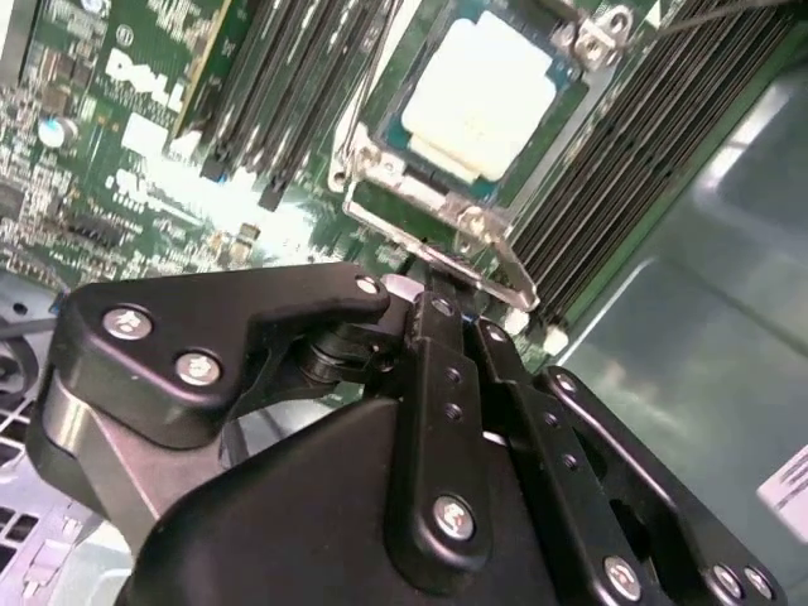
Width across the cpu seen at (479,95), please. Round it. Tell me briefly.
Looks like 4 centimeters.

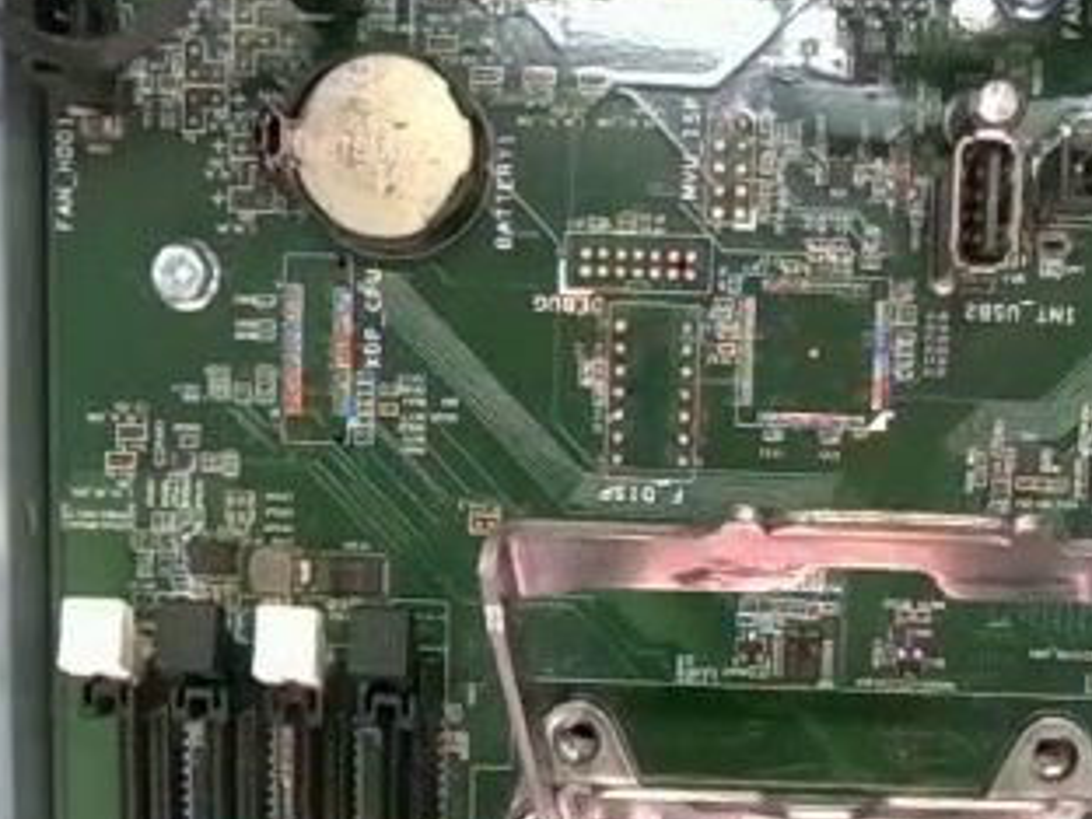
Width across the coin battery seen at (390,138), please. Round it. Tell me briefly.
Looks like 2 centimeters.

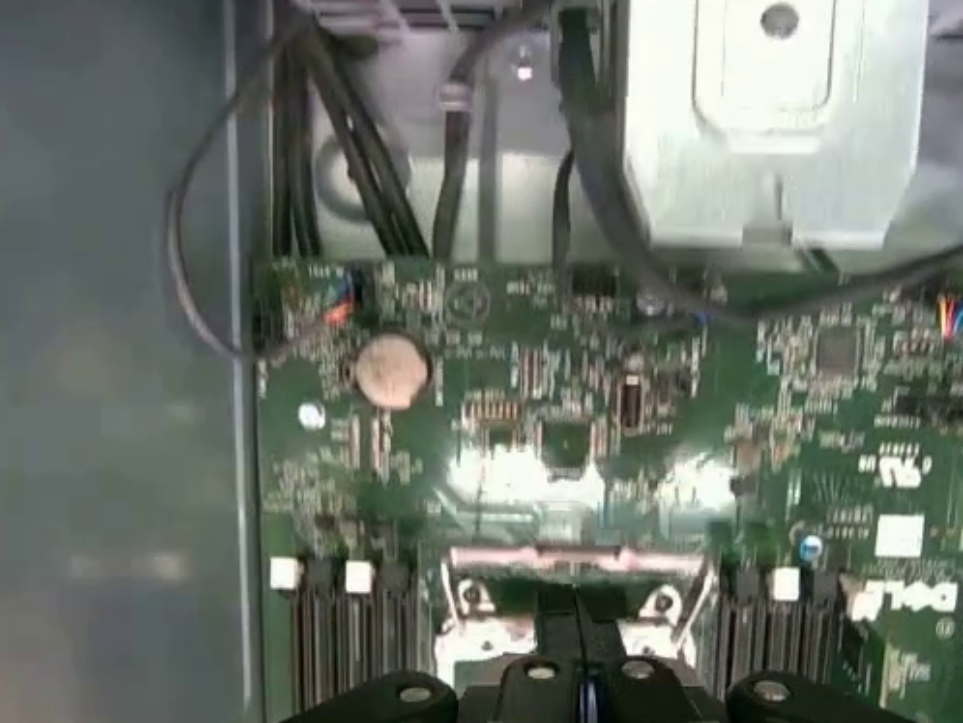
Width across the round coin battery seen at (389,368), please. Round it. Tell me briefly.
Looks like 2 centimeters.

